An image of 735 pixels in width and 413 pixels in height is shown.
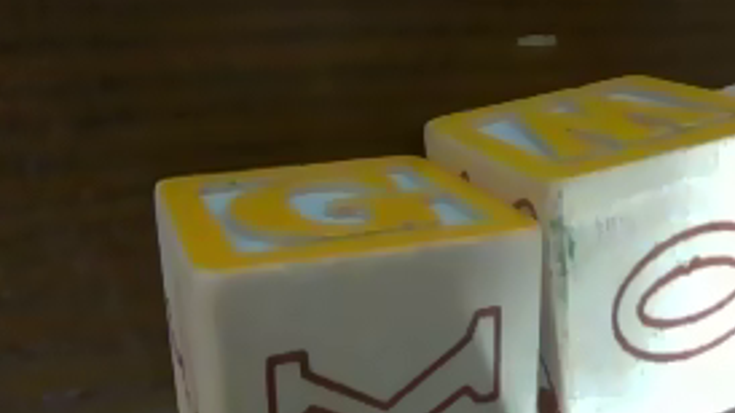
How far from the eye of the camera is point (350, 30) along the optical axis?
0.311 feet

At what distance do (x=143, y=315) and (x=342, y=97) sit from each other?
3.1cm

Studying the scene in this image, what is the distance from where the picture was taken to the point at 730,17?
11.0cm

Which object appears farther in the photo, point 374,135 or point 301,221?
point 374,135

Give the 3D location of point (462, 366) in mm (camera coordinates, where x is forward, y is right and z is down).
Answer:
(74, 8, 14)

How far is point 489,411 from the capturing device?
3.00 inches

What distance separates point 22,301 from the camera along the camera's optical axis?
91 millimetres

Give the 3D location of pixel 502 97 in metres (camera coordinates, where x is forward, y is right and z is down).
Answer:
(0.103, 0.016, -0.013)

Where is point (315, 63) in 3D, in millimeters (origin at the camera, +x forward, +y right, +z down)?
(94, -5, -15)

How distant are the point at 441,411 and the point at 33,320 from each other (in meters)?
0.044

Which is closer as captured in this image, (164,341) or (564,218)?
(564,218)

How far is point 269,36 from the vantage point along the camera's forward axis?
0.092 metres

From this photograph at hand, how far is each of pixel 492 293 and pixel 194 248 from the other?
0.024 metres

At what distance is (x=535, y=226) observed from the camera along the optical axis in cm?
7.3

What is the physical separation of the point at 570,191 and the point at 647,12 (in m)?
0.043

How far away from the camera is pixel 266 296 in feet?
0.221

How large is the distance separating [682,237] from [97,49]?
0.058 metres

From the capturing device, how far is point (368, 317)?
0.230 feet

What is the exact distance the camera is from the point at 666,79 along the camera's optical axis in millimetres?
109

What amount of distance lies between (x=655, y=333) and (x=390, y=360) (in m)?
0.027

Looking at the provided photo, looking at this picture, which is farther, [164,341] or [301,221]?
[164,341]
